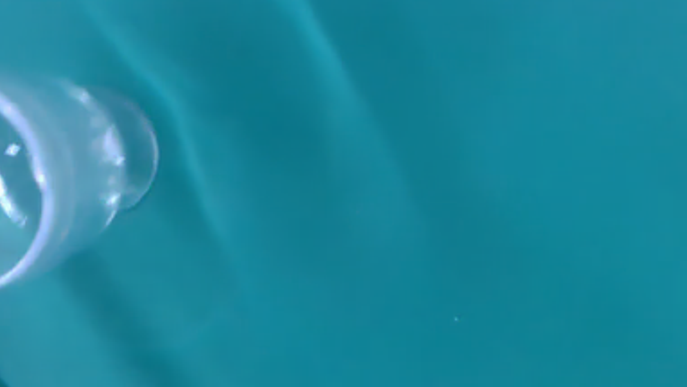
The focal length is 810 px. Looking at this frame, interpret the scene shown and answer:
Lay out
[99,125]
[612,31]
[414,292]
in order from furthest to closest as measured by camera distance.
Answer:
[414,292] → [612,31] → [99,125]

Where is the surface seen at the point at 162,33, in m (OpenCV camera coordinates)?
(-0.089, -0.078, 0.409)

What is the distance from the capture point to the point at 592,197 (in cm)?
39.8

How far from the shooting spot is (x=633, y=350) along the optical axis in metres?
0.407

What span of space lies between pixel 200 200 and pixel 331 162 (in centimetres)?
7.0

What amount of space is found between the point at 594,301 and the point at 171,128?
23.1cm

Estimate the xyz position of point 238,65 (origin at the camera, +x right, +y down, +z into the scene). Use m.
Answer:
(-0.052, -0.063, 0.407)

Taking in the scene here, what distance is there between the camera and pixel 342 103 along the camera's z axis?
40.5 cm

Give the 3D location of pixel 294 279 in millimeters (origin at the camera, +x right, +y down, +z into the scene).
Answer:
(-26, 45, 420)

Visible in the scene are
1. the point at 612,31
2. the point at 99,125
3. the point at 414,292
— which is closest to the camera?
the point at 99,125

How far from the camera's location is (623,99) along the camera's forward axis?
390mm

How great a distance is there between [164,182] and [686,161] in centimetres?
25.9

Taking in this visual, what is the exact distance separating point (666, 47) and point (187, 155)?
239 millimetres

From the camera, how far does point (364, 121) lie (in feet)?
1.328

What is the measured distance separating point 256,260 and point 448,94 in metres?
0.129

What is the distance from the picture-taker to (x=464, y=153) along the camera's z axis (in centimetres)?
40.2

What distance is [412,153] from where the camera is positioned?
1.327 feet

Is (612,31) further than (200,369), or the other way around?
(200,369)

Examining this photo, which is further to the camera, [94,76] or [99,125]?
[94,76]

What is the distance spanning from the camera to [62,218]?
294 millimetres

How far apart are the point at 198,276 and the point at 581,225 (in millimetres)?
198

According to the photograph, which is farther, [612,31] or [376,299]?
[376,299]

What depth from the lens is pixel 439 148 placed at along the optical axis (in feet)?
1.321
